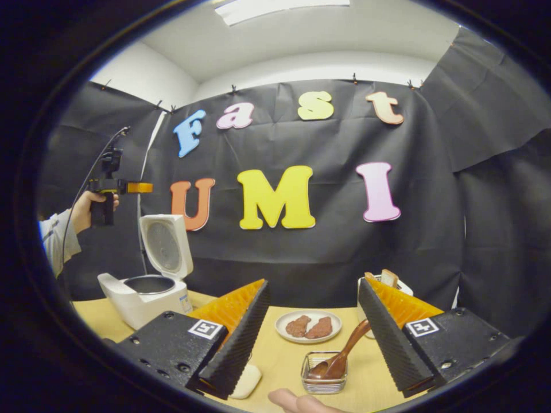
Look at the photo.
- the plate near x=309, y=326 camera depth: 0.45 m
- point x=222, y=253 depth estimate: 0.84 m
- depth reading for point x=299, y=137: 0.81 m
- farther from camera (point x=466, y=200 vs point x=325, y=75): Point x=325, y=75
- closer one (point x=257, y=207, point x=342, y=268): Point x=342, y=268
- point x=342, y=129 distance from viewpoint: 0.77 m
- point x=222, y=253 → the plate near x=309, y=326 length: 0.55 m
